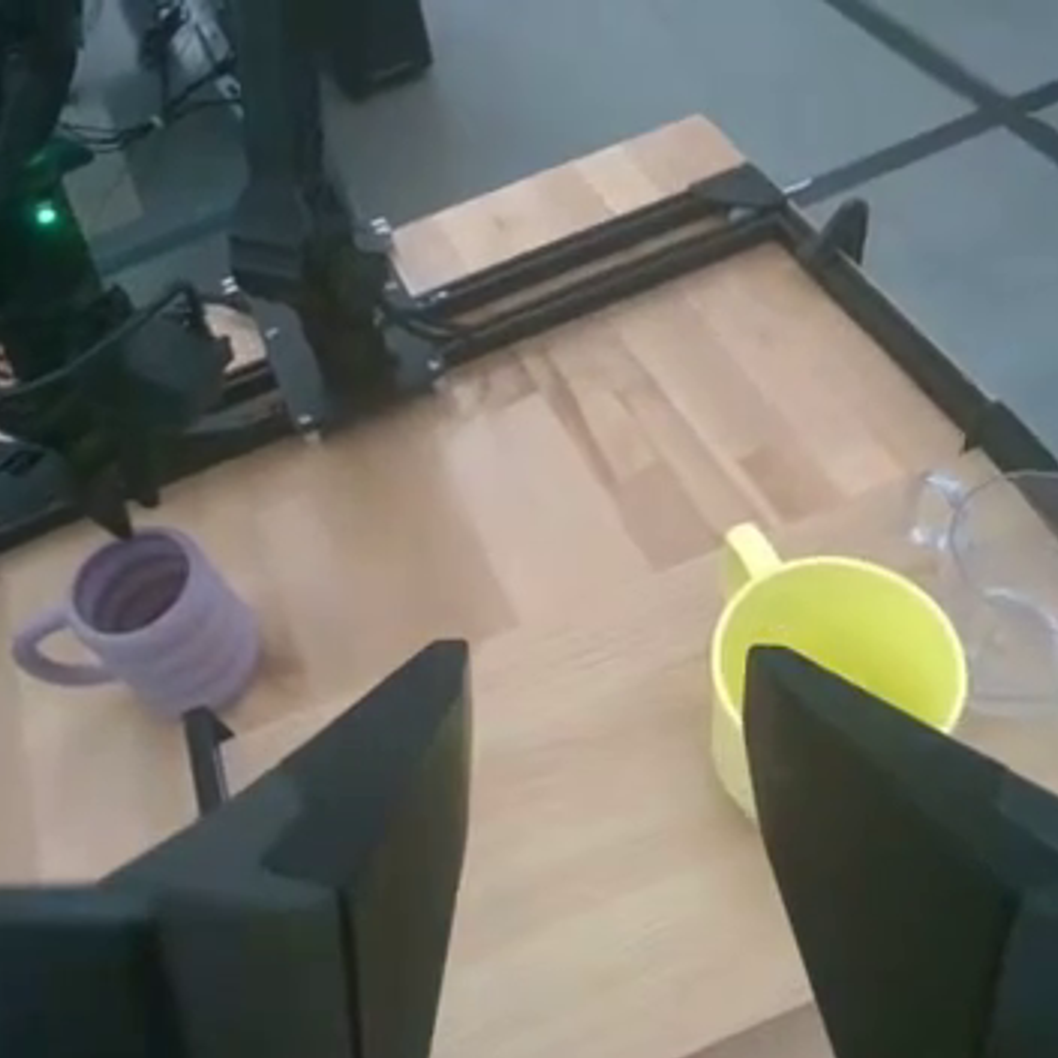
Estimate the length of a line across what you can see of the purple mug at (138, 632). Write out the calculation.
Real span ≈ 12.3 cm
Opposite edges: (75, 575), (221, 709)
Span in pixels = sqrt((221 - 75)^2 + (709 - 575)^2) = 198 px
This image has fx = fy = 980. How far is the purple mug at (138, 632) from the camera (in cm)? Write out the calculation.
Distance = focal length * real span / span in pixels = 980 * 12.3 / 198 = 60.9 cm
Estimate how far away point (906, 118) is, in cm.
216.4
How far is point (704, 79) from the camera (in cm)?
235.4
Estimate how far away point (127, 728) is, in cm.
64.5
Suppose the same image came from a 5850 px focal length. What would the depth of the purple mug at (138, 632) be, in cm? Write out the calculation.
Distance = focal length * real span / span in pixels = 5850 * 12.3 / 198 = 363.4 cm
